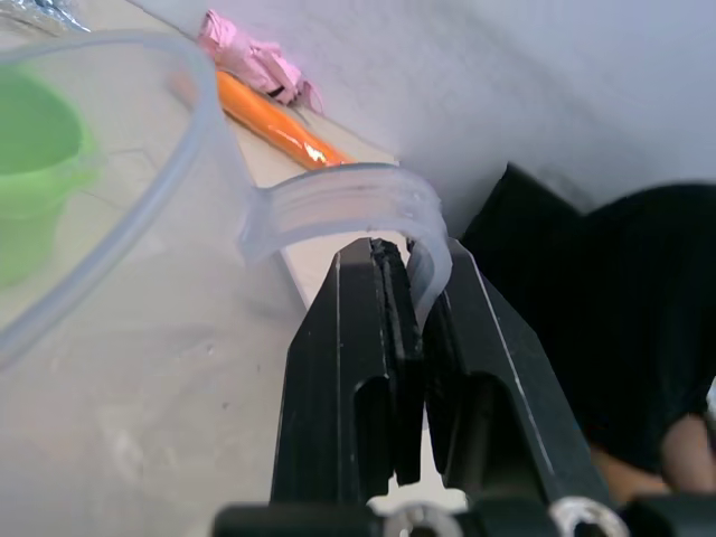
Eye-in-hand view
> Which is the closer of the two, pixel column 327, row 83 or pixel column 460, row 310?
pixel column 460, row 310
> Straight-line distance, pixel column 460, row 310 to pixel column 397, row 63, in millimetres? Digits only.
710
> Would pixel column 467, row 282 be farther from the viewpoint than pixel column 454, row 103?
No
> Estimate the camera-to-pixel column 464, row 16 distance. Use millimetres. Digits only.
655
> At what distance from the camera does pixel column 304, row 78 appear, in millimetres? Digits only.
679
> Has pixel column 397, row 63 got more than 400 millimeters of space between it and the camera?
Yes
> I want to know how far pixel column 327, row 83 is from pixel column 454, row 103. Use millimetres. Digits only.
220
